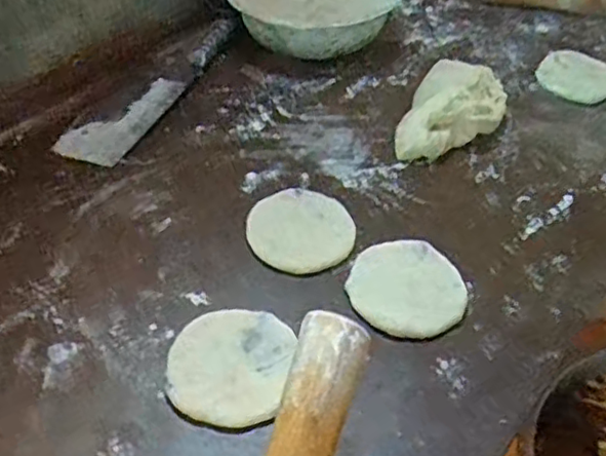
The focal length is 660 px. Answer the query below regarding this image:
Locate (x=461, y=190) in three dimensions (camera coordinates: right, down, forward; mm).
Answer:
(167, -39, 700)

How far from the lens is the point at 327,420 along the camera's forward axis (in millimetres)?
362

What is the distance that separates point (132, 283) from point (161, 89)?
1.013 feet

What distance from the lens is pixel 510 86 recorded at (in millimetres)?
849

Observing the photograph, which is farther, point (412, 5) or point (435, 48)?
point (412, 5)

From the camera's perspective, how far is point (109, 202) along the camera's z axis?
65.8 centimetres

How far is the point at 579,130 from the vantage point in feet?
2.61

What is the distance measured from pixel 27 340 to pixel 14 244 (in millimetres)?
116

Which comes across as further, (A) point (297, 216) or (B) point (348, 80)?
(B) point (348, 80)

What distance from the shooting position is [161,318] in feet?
1.82

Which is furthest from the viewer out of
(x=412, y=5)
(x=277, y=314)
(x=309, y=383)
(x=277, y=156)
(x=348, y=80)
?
(x=412, y=5)

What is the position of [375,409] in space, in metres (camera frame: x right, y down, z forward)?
(0.055, 0.137, 0.502)

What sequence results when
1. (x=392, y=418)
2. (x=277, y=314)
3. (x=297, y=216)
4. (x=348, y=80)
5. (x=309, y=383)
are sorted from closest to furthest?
1. (x=309, y=383)
2. (x=392, y=418)
3. (x=277, y=314)
4. (x=297, y=216)
5. (x=348, y=80)

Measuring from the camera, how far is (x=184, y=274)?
0.59 metres

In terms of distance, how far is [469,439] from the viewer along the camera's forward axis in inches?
19.53

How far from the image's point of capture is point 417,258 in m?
0.60

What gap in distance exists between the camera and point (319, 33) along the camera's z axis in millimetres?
813

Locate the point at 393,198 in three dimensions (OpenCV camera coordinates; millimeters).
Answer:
(92, -30, 680)

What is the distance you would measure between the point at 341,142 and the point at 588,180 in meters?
0.27

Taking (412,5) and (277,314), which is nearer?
(277,314)

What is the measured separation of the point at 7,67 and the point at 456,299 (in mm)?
537

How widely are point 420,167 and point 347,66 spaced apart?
22.3 cm

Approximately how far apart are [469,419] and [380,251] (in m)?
0.17
